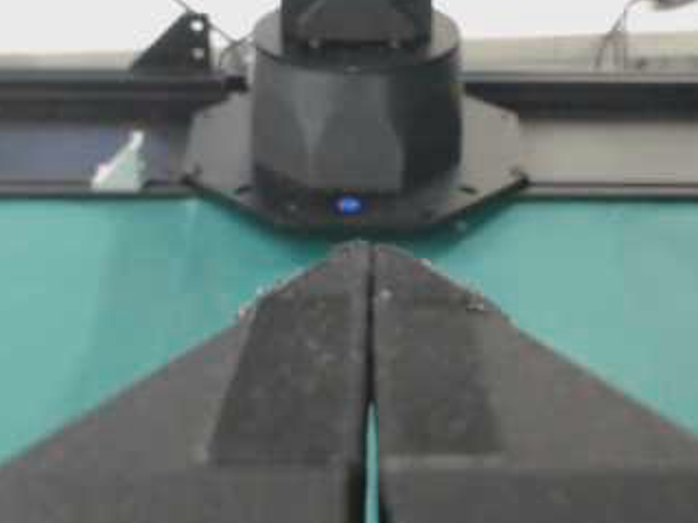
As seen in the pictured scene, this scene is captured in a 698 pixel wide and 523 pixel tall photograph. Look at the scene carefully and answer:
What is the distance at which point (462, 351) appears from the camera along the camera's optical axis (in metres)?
0.12

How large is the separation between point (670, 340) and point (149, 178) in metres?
0.32

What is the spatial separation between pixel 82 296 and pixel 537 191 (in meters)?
0.27

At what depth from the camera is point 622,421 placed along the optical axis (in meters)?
0.10

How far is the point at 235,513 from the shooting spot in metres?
0.09

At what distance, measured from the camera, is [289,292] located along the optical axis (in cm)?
13.3

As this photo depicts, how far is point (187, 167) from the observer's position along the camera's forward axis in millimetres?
820

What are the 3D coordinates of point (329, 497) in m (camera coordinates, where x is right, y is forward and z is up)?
(-0.001, 0.096, -0.016)

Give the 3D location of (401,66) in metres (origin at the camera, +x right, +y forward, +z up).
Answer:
(0.028, 0.746, 0.102)

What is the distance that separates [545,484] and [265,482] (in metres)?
0.02

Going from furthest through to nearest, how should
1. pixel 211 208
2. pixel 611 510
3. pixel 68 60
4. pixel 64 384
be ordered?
pixel 68 60 > pixel 211 208 > pixel 64 384 > pixel 611 510

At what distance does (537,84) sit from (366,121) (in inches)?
8.81

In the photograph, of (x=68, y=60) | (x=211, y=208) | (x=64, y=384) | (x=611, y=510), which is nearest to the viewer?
(x=611, y=510)

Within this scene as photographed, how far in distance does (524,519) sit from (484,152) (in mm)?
753

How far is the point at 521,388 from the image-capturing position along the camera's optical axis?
0.362ft

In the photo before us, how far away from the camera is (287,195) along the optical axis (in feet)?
2.58

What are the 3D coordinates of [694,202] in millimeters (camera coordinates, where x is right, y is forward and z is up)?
(201, 823, 34)

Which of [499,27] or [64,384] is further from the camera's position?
[499,27]

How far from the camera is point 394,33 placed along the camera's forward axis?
2.447 feet

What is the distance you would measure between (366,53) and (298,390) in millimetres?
659

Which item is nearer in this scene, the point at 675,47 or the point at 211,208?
the point at 211,208

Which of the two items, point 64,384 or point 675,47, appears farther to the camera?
point 675,47

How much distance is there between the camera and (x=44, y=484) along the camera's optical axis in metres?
0.09
